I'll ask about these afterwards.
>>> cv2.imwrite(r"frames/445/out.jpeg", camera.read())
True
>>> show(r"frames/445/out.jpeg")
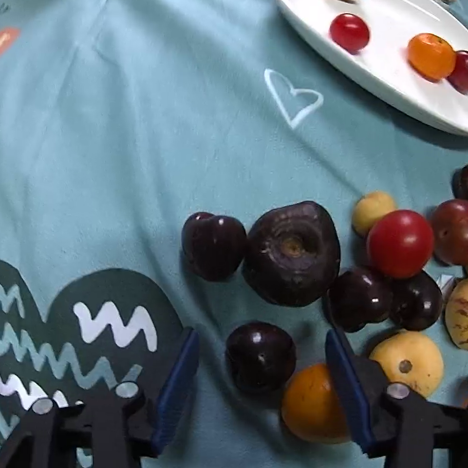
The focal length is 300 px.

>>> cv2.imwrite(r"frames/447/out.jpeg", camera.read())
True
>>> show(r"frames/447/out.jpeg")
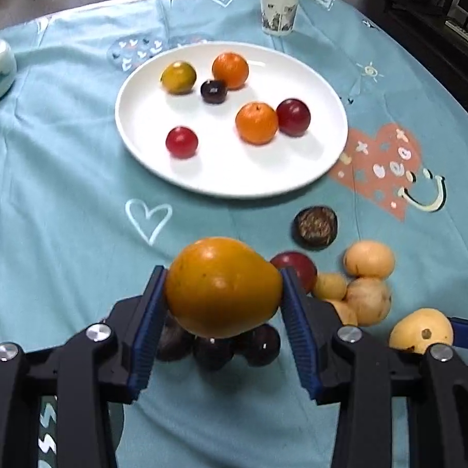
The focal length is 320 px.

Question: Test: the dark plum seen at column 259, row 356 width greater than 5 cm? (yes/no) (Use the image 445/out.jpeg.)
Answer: no

